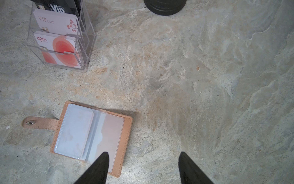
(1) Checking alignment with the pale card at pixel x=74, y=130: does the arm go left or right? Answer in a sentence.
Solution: Compared with the jaws, the pale card at pixel x=74, y=130 is off to the left.
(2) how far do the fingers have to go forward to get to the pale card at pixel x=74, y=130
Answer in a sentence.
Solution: The approach depth from the fingertips to the pale card at pixel x=74, y=130 is about 10.4 cm.
